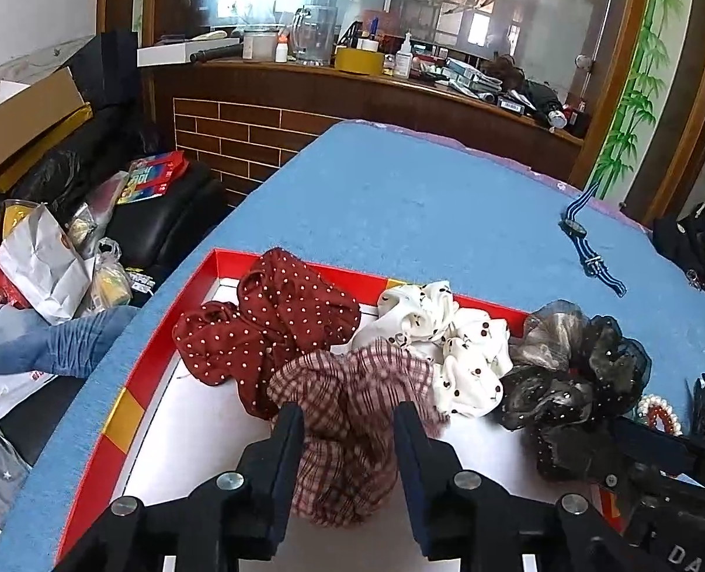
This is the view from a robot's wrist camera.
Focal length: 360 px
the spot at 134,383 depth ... 141 mm
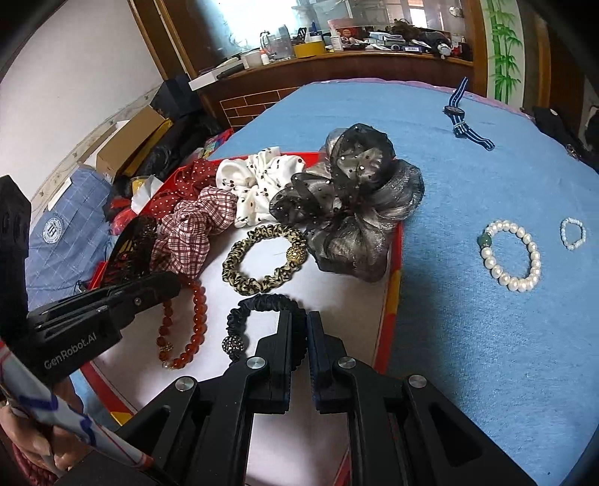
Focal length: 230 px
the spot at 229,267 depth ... 163 mm
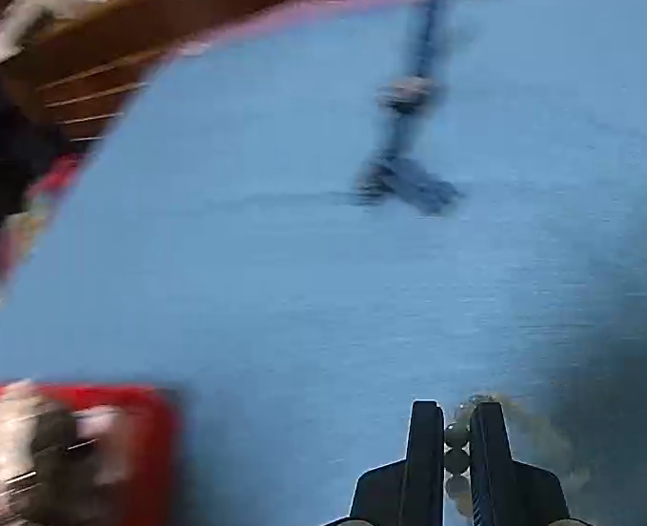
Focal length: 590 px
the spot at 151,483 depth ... 282 mm
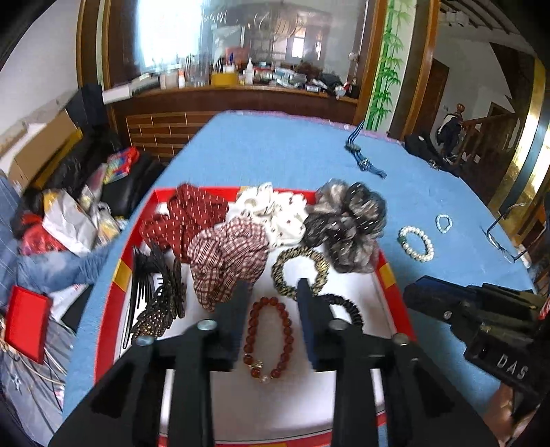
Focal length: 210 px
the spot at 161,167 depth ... 905 mm
